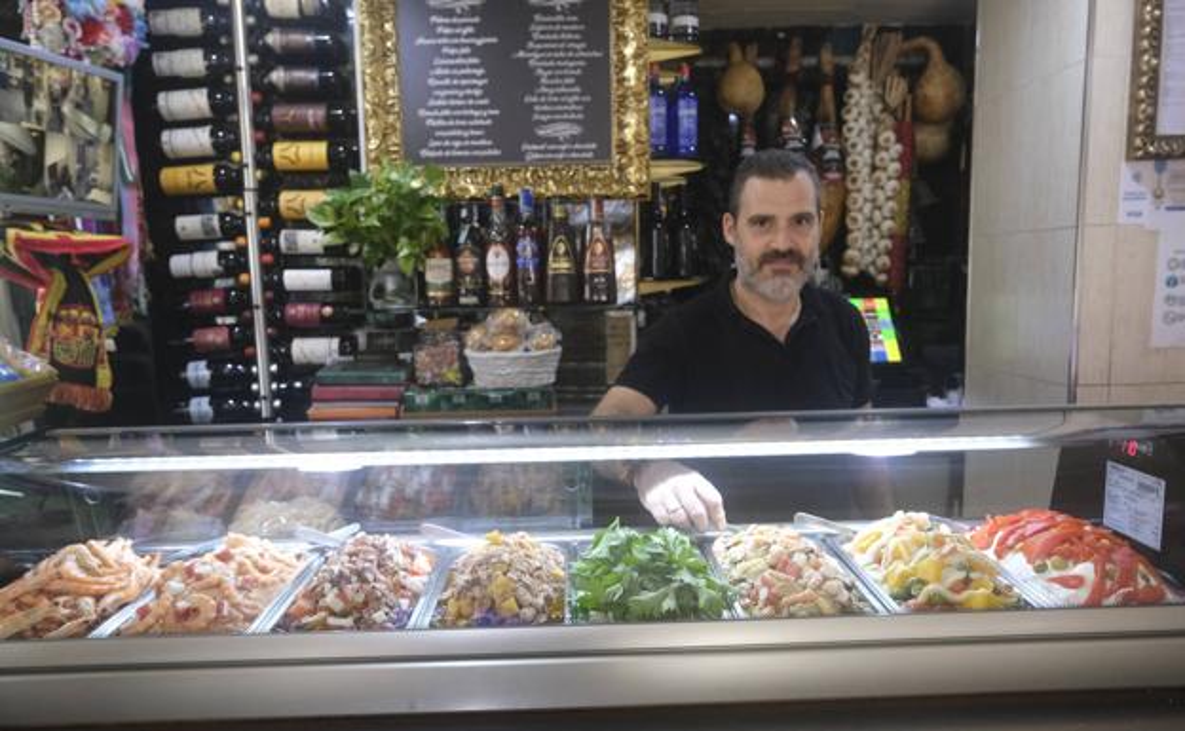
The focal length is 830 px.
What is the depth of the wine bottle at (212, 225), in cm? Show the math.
Opposite edges: (173, 229), (244, 225)
Real span: about 32.2 cm
Apparent span = sqrt((244 - 173)^2 + (229 - 225)^2) = 71 px
Depth = focal length * real span / apparent span = 830 * 32.2 / 71 = 376.4 cm
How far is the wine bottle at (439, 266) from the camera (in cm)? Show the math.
Opposite edges: (446, 224), (449, 304)
Real span: about 29.6 cm
Apparent span = sqrt((449 - 446)^2 + (304 - 224)^2) = 80 px
Depth = focal length * real span / apparent span = 830 * 29.6 / 80 = 307.1 cm
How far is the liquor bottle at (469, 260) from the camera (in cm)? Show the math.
Opposite edges: (469, 203), (470, 306)
Real span: about 37.8 cm
Apparent span = sqrt((470 - 469)^2 + (306 - 203)^2) = 103 px
Depth = focal length * real span / apparent span = 830 * 37.8 / 103 = 304.6 cm
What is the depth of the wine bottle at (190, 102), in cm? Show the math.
Opposite edges: (155, 107), (235, 101)
Real span: about 35.7 cm
Apparent span = sqrt((235 - 155)^2 + (107 - 101)^2) = 80 px
Depth = focal length * real span / apparent span = 830 * 35.7 / 80 = 370.4 cm
